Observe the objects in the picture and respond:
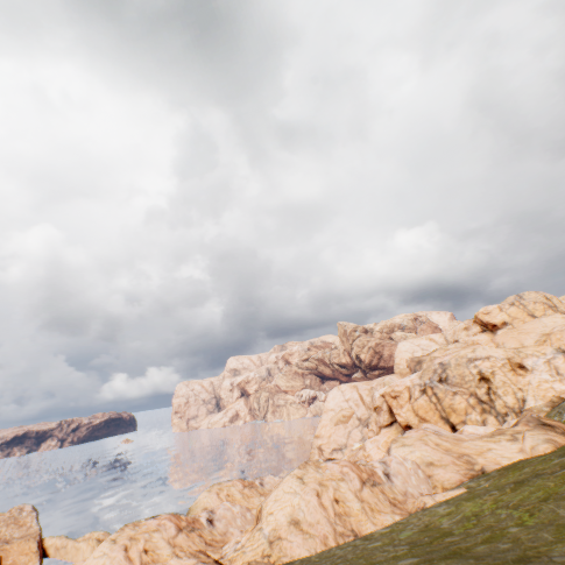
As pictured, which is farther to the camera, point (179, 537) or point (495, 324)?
point (495, 324)

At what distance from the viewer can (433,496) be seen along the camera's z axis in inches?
1218

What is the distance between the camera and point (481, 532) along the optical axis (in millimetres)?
18804

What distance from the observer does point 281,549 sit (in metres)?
24.9

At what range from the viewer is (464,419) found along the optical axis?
5960cm

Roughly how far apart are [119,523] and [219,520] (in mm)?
49965

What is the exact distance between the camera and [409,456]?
131ft

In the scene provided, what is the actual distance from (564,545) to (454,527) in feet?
28.2

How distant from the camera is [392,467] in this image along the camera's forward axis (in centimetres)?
3478

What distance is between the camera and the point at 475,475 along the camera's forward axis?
118 feet

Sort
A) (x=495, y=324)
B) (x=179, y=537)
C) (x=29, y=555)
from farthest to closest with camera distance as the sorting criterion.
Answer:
(x=495, y=324) > (x=29, y=555) > (x=179, y=537)

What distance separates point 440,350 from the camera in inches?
3179

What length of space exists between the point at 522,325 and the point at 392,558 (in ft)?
227

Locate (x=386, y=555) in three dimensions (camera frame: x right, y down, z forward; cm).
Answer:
(524, 1407, 1834)

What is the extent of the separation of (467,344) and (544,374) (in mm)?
18117

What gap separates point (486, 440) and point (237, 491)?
33.3 metres

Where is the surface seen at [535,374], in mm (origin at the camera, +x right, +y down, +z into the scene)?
(39150, 14993, 60390)

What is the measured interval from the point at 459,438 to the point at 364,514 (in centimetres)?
2392

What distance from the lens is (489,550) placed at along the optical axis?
15.4 metres

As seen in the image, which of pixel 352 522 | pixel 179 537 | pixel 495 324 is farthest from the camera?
pixel 495 324

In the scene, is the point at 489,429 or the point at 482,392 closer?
the point at 489,429

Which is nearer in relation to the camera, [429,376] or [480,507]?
[480,507]

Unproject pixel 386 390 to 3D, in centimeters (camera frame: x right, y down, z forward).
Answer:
(1952, 2138, 7150)
